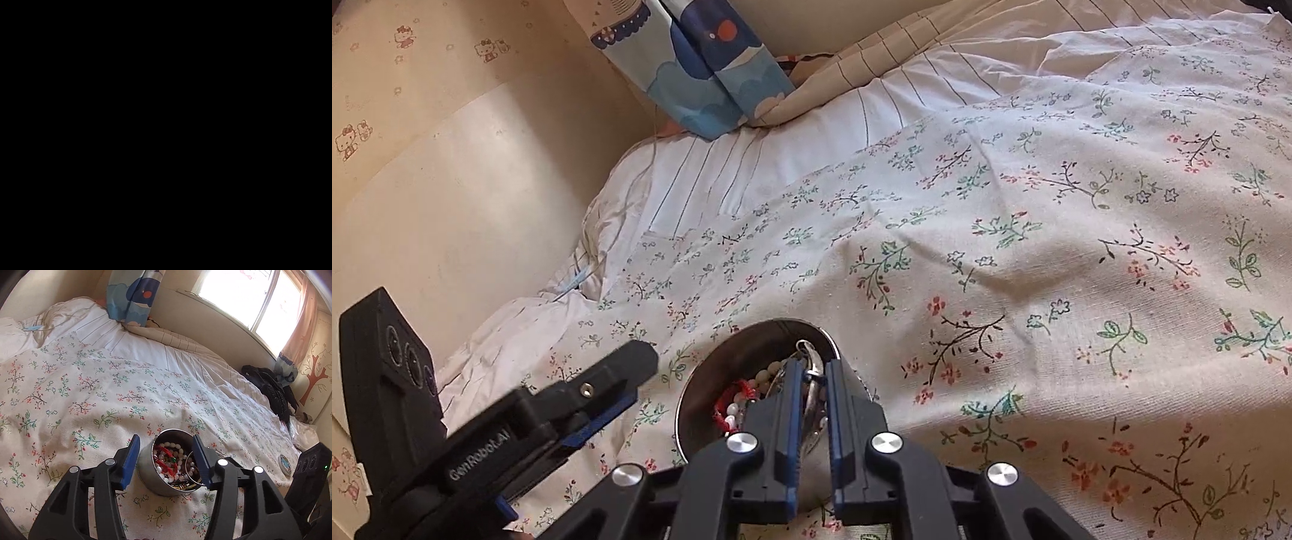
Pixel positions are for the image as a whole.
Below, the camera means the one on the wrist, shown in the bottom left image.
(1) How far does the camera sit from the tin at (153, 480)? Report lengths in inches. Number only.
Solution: 5.4
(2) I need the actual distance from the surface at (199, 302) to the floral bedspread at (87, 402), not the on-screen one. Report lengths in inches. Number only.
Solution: 40.0
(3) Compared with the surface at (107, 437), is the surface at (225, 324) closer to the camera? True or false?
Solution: False.
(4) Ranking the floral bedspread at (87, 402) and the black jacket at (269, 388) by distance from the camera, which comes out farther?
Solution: black jacket
